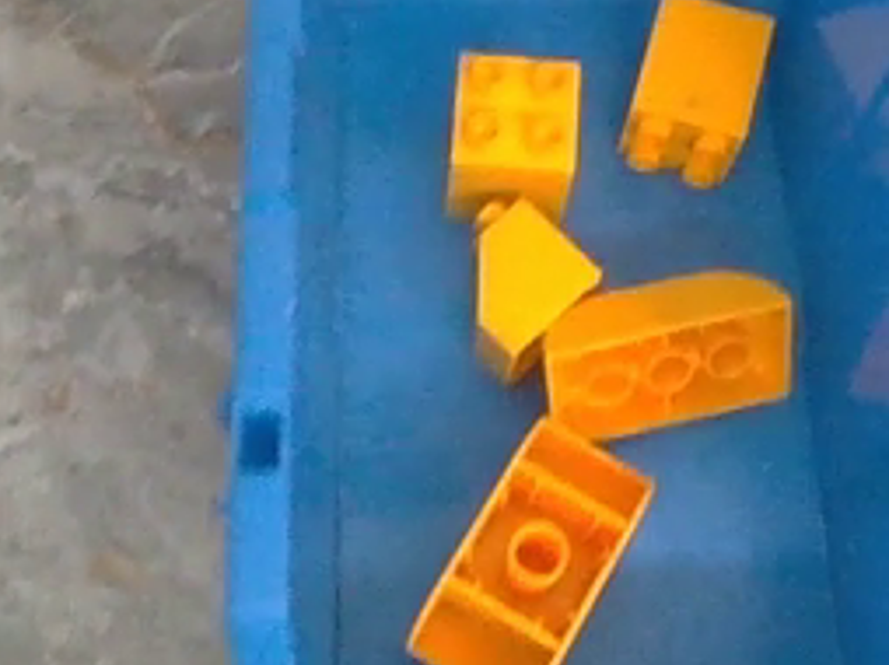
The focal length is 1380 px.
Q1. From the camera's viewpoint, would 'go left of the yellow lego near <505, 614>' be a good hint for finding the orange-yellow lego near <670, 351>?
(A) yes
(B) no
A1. (B) no

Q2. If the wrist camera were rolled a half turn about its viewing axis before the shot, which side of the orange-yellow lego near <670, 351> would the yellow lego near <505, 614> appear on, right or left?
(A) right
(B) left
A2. (A) right

